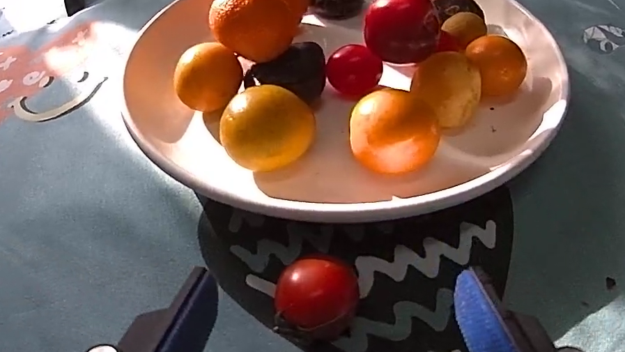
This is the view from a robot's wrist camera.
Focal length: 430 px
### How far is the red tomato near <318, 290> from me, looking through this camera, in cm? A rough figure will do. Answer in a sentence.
The z-distance from the camera to the red tomato near <318, 290> is 14 cm.

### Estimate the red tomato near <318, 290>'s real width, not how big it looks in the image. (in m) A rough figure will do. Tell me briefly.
Edge to edge, the red tomato near <318, 290> spans 0.03 m.

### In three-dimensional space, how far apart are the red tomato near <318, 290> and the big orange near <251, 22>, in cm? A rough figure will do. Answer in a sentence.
A string stretched from the red tomato near <318, 290> to the big orange near <251, 22> would measure 13 cm.

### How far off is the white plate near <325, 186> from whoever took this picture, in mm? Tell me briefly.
The white plate near <325, 186> sits 190 mm from the camera.

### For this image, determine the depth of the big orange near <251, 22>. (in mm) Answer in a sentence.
From the viewpoint of this photo, the big orange near <251, 22> is 198 mm away.

